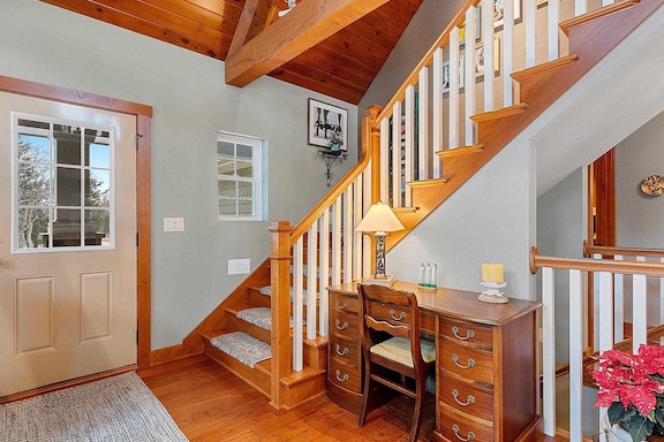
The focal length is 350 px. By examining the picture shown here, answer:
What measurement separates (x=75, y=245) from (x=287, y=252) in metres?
1.65

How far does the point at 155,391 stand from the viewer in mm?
2434

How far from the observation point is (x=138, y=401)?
228 centimetres

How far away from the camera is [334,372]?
2316 millimetres

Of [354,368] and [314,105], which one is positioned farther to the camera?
[314,105]

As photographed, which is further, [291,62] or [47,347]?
[291,62]

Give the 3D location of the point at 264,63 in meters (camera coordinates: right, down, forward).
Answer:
(-0.56, -1.30, 2.88)

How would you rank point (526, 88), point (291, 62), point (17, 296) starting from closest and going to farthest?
point (526, 88), point (17, 296), point (291, 62)

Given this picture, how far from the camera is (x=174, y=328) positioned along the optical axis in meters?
2.99

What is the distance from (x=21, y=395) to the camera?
2320 millimetres

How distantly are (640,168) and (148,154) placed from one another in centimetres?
522

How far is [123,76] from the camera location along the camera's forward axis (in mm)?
2772

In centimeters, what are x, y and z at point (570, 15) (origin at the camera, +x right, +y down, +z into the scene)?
(192, -166, 285)

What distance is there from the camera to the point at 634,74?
1.88 metres

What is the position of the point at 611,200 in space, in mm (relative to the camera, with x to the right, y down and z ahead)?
(3357, -239, 4204)

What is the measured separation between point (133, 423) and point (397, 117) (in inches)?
105

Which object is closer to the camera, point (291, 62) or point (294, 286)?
point (294, 286)

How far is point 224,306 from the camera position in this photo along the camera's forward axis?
3.27m

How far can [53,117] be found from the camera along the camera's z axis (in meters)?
2.48

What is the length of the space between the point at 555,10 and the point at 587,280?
2303mm

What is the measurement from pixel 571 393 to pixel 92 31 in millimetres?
3998

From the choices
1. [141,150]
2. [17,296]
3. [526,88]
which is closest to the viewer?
[526,88]

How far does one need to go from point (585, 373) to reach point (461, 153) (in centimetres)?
219
